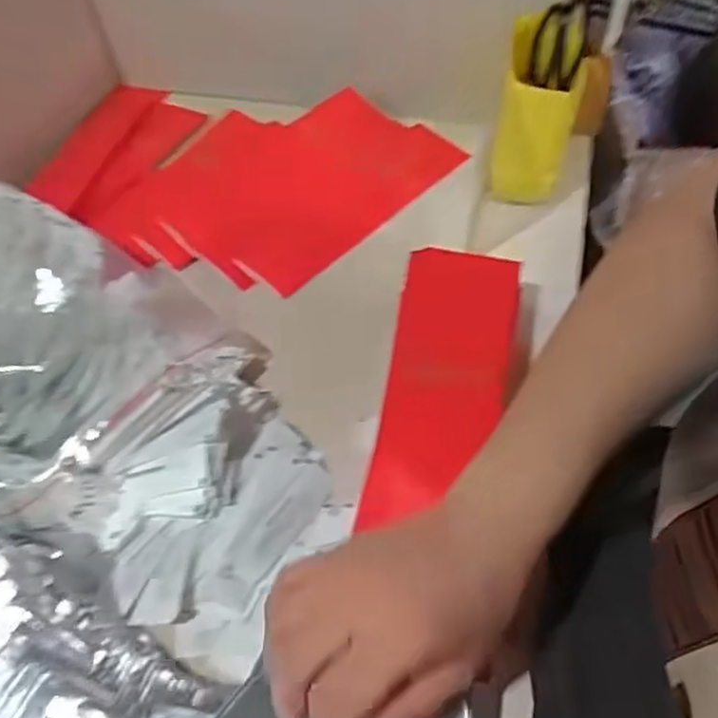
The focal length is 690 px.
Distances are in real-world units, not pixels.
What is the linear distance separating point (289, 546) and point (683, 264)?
0.962 ft

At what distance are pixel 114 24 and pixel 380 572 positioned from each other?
0.854 meters

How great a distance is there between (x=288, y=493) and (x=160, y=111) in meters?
0.538

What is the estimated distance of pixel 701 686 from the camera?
0.817 ft

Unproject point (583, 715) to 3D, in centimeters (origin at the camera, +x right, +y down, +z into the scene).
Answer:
(11.5, 18.3, 34.6)

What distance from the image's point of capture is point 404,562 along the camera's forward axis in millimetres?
298

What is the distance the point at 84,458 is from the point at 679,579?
37.5 cm

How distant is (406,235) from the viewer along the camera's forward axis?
25.69 inches

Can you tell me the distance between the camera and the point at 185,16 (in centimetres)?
90.2

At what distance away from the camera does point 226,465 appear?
47.8 centimetres

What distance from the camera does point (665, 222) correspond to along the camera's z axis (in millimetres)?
382

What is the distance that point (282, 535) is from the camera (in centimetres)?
46.1

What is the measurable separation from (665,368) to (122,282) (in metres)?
0.415

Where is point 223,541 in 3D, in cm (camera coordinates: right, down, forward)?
(-9.1, 12.4, 45.5)

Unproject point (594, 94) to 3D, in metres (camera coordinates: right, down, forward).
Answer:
(0.234, -0.262, 0.714)

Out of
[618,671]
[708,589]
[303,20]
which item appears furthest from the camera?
[303,20]

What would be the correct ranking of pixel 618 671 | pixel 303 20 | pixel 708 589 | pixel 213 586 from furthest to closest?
pixel 303 20, pixel 213 586, pixel 618 671, pixel 708 589

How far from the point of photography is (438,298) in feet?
1.763

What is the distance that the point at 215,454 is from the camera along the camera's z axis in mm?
471

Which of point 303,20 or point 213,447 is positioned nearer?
point 213,447

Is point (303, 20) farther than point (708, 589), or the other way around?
point (303, 20)

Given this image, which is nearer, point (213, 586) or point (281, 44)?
point (213, 586)

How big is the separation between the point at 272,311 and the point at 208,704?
1.106 feet
